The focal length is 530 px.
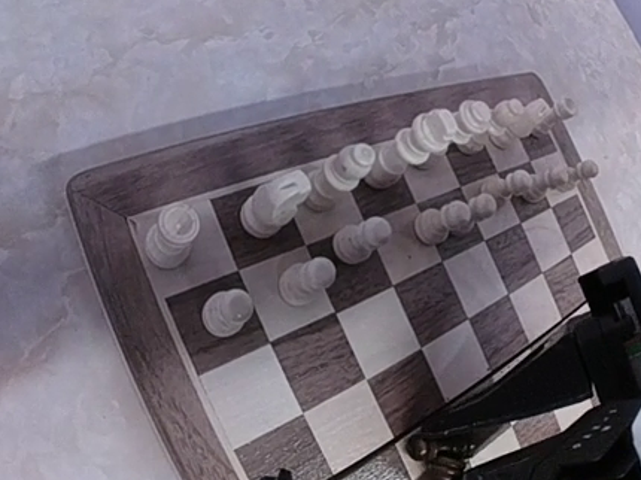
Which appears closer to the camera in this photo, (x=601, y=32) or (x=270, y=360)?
(x=270, y=360)

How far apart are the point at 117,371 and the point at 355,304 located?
10.1 centimetres

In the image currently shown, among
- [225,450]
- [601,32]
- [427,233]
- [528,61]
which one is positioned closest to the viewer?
[225,450]

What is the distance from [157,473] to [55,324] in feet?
0.231

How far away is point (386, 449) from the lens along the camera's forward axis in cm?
20.4

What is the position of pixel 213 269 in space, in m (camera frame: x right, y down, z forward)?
(-0.040, 0.011, 0.196)

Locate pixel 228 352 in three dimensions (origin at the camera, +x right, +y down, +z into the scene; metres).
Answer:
(-0.034, 0.041, 0.190)

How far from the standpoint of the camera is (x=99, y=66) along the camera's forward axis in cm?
22.1

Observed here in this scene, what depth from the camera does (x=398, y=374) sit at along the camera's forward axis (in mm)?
215

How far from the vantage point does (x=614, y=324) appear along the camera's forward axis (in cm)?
14.7

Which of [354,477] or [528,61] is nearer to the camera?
[354,477]

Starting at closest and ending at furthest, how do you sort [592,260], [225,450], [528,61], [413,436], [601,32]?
[225,450] < [413,436] < [592,260] < [528,61] < [601,32]

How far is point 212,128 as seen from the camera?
0.238 metres

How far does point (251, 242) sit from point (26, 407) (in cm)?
11.2

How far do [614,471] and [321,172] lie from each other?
0.150 m

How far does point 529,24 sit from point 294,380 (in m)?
0.335

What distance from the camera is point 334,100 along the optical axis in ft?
0.888

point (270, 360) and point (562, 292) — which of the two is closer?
point (270, 360)

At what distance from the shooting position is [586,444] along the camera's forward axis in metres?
0.095

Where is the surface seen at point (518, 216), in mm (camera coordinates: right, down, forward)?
(106, -12, 271)

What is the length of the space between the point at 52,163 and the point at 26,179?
1.4 centimetres

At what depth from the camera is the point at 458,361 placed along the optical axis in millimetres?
229

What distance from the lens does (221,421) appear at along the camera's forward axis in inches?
7.14
